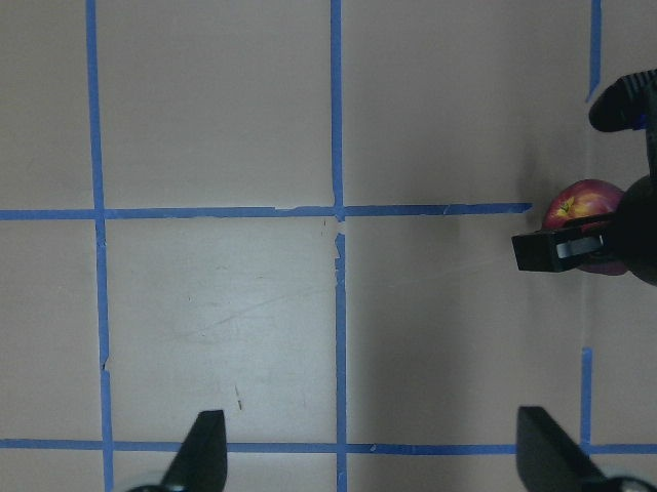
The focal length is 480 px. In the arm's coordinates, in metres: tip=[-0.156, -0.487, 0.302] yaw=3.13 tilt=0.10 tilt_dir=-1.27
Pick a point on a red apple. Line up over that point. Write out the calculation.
Red apple: pixel (589, 197)
Spot straight below the gripper: (357, 301)
Error right in the image ≈ 0.196 m
Error up in the image ≈ 0.092 m
Image right, in the arm's axes = (cos(yaw), sin(yaw)) = (cos(3.13), sin(3.13)) = (-1.000, 0.012)
Image up, in the arm's axes = (-sin(yaw), cos(yaw)) = (-0.012, -1.000)
Move = error right * image right + error up * image up = 0.196 * (-1.000, 0.012) + 0.092 * (-0.012, -1.000) = (-0.197, -0.090) m
Target = tip + move = (-0.156, -0.487) + (-0.197, -0.090) = (-0.353, -0.577) m
Distance to move = sqrt((-0.197)^2 + (-0.090)^2) = 0.217 m
Lined up already (within 0.02 m)? 0.217 >= 0.02, so no
